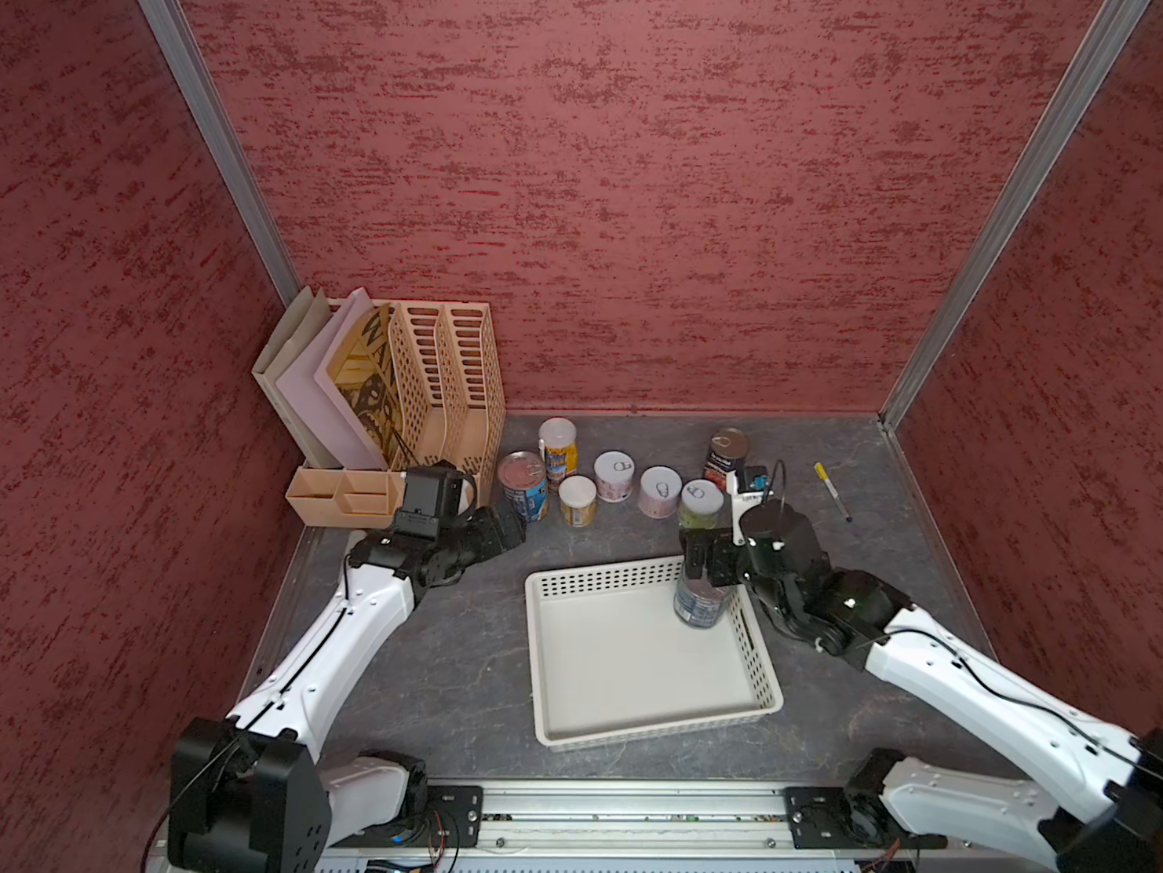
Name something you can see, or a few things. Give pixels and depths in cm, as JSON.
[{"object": "white perforated plastic basket", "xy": [614, 658], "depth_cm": 90.1}, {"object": "yellow labelled tall can", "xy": [557, 436], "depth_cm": 101.3}, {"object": "aluminium front rail", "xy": [512, 818], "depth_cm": 76.8}, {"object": "small yellow can white lid", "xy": [577, 494], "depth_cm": 101.3}, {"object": "brown patterned magazine", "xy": [362, 370], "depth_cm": 98.4}]
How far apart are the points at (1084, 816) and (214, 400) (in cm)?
107.3
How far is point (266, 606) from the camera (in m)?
0.99
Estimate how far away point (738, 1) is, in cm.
70.9
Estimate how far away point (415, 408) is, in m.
1.14
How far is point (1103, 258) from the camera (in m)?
0.75
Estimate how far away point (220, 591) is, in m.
0.85
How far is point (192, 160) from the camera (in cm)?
79.4
